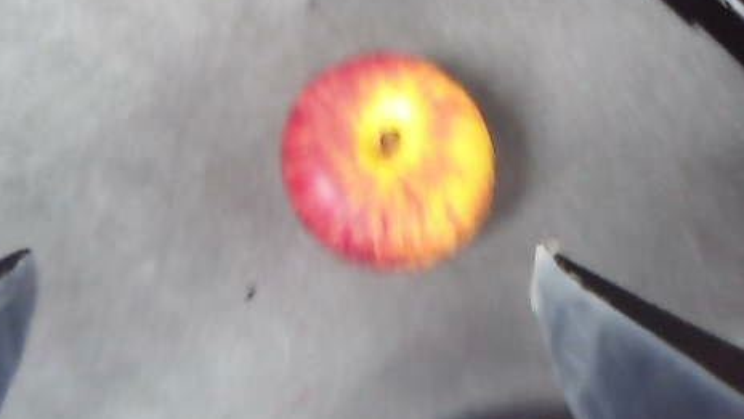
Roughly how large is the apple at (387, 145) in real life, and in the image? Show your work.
Physical size ≈ 7.0 cm
Opposite edges: (387, 53), (387, 268)
Size in pixels = 268 - 53 = 215 px
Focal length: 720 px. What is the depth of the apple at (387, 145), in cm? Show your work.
Distance = focal length · physical size / size in pixels = 720 · 7.0 / 215 = 23.4 cm
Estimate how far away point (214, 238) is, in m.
0.297
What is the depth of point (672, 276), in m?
0.263
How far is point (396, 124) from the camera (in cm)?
22.7
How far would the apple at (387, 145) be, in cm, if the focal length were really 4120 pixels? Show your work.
Distance = focal length · physical size / size in pixels = 4120 · 7.0 / 215 = 134.1 cm
